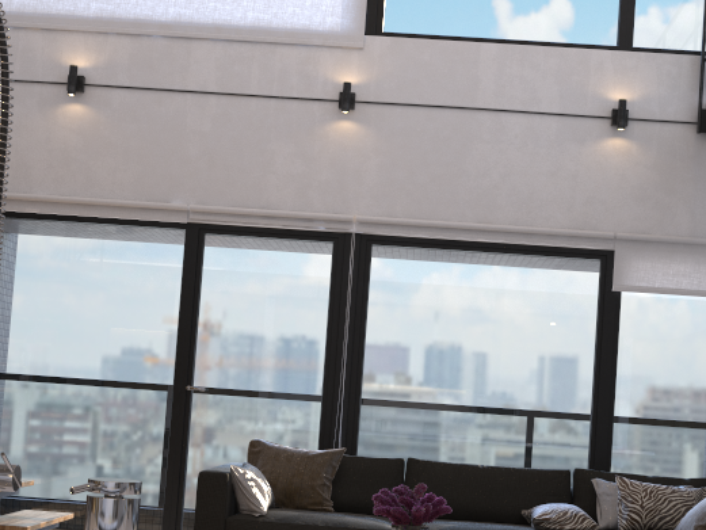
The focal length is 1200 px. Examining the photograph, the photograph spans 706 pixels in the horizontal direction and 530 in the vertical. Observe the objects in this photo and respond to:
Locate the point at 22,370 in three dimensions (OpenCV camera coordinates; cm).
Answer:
(-208, 67, 761)

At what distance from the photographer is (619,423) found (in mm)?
7381

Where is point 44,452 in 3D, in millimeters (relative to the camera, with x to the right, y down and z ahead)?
(-1940, 1176, 7541)

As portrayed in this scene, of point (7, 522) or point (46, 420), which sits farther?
point (46, 420)

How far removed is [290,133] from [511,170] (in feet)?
4.60

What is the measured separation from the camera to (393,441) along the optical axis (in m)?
7.45

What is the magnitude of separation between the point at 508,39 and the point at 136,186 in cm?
253

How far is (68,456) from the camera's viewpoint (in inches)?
296

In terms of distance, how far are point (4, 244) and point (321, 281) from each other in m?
2.03

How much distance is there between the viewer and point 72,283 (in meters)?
7.66

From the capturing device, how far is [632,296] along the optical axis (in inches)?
294

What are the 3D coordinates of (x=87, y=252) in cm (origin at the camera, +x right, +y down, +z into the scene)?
(-168, -7, 768)

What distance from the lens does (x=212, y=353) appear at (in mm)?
7576

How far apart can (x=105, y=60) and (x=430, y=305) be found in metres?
2.58

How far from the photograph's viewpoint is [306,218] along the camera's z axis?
755 cm

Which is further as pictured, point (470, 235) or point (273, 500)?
point (470, 235)

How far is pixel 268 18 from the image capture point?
25.3ft

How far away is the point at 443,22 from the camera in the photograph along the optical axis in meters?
7.73

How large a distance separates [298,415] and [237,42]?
238cm

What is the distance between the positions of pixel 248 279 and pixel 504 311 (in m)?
1.62

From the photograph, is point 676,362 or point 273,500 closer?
point 273,500
